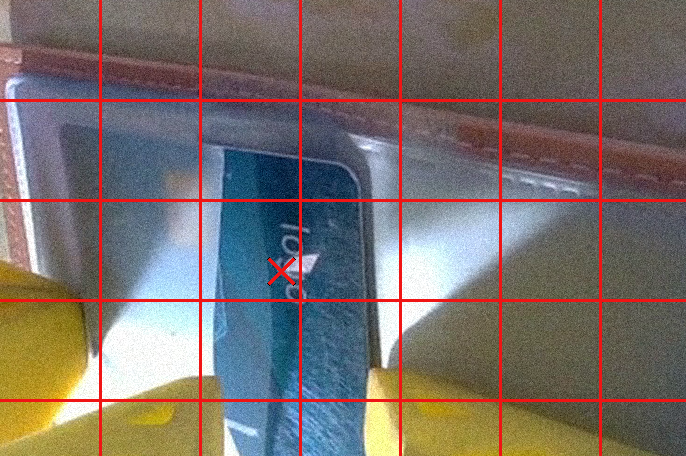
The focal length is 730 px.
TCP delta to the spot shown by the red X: Left 0.1 inches; up 0.3 inches; forward 0.7 inches
